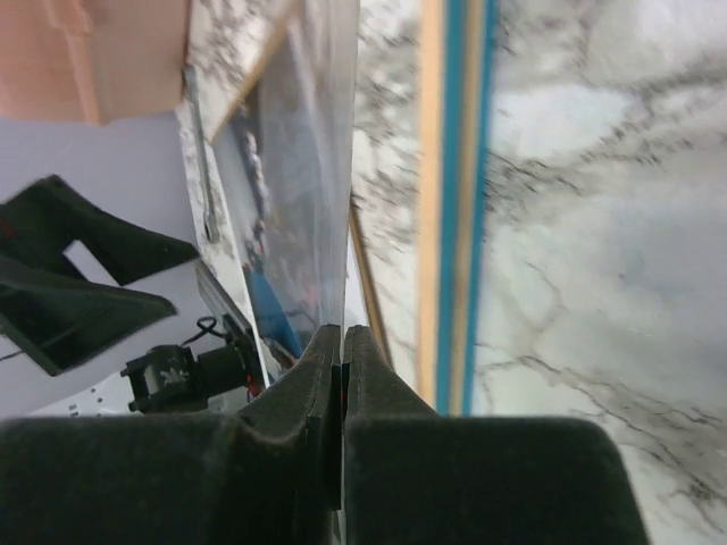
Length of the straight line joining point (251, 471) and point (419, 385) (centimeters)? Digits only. 19.4
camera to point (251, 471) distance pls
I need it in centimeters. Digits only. 3.9
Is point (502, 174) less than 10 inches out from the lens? Yes
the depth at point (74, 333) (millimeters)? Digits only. 287
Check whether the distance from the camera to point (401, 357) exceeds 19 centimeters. Yes
